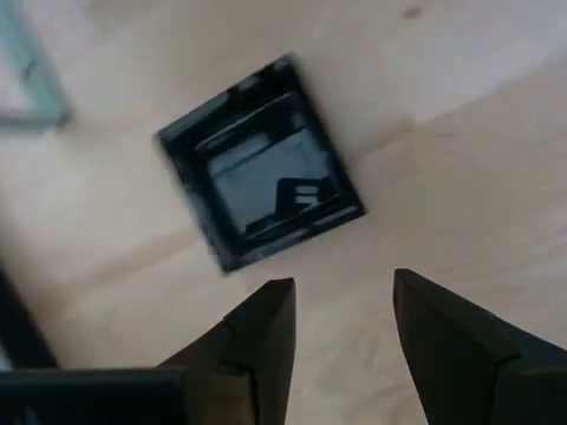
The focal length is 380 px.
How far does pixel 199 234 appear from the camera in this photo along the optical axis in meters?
0.173

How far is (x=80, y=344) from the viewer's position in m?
0.208

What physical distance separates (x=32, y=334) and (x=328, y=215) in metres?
0.177

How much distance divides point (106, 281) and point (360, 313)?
125 mm

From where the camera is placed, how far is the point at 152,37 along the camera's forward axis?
159mm

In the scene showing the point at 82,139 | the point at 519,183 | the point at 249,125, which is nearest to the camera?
the point at 519,183

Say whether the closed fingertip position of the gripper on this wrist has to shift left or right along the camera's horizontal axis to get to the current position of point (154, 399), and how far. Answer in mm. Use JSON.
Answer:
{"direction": "left", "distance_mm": 29}

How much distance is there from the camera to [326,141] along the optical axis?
148 millimetres

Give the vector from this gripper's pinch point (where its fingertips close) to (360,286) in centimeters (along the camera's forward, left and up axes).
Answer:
(4.8, -1.6, -1.0)

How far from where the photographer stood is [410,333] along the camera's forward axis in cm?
9.0

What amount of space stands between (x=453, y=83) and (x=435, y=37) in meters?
0.017

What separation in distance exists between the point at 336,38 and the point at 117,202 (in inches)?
4.74

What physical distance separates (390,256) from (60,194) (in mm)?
157

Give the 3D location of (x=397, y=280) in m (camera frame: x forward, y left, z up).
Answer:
(0.100, -0.031, -0.018)

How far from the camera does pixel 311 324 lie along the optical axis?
166 millimetres

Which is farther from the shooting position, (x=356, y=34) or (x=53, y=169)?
(x=53, y=169)

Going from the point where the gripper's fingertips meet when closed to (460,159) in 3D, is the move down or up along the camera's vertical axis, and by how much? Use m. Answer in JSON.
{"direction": "up", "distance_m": 0.039}

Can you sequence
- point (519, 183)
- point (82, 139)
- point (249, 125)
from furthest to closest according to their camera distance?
1. point (82, 139)
2. point (249, 125)
3. point (519, 183)

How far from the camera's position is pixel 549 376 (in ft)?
0.147

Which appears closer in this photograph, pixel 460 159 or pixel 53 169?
pixel 460 159

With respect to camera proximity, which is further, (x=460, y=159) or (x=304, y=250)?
(x=304, y=250)

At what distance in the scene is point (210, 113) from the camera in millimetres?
159

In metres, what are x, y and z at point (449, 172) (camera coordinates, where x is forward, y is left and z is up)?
(0.137, -0.061, 0.015)

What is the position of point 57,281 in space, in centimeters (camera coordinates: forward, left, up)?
(20.3, 11.7, -3.6)

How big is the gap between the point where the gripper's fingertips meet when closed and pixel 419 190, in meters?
0.056

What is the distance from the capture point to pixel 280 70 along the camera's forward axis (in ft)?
0.481

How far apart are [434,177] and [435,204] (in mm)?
10
